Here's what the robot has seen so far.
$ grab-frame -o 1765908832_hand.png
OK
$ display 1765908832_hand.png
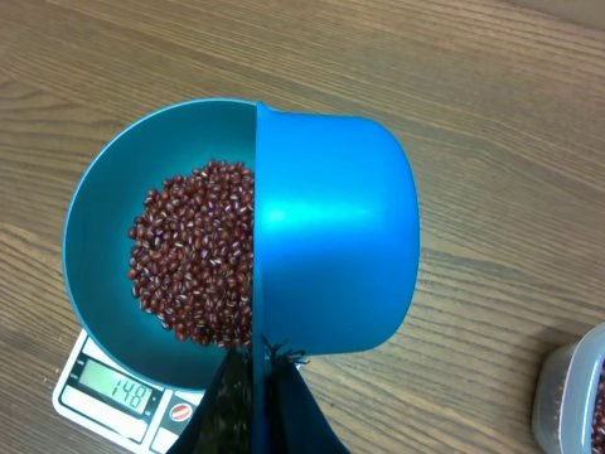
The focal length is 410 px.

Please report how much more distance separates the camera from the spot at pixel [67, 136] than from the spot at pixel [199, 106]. 3.8 in
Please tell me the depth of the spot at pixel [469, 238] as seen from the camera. 13.6 in
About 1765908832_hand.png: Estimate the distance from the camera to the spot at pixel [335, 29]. 15.3 in
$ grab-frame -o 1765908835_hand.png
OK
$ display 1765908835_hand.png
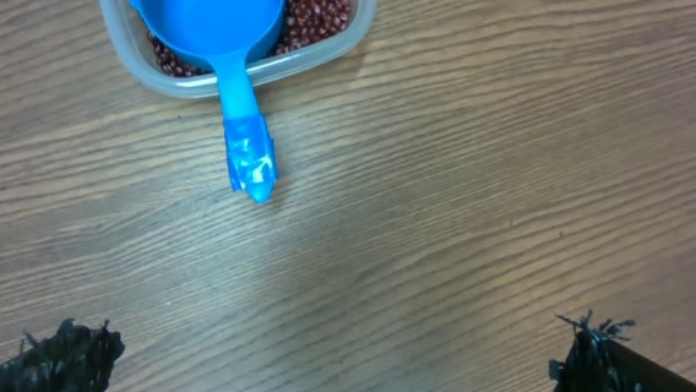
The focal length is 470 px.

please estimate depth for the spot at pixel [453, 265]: 14.5 in
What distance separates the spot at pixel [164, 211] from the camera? 13.3 in
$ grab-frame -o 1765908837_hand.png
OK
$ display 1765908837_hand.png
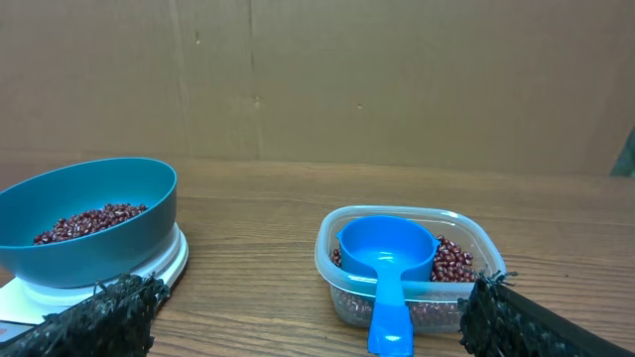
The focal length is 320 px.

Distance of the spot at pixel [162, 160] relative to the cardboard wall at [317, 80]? 13.9 in
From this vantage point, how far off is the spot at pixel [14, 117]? 26.7 in
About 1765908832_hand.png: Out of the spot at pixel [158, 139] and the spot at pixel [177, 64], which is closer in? the spot at pixel [158, 139]
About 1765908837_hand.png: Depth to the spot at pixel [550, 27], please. 19.7 in
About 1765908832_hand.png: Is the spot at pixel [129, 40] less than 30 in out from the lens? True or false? true
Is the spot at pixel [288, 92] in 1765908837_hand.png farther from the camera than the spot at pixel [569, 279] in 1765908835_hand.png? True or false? true
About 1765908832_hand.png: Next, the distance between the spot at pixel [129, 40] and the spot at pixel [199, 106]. 7.5 in
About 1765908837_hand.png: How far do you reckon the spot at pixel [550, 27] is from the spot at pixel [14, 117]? 40.6 in
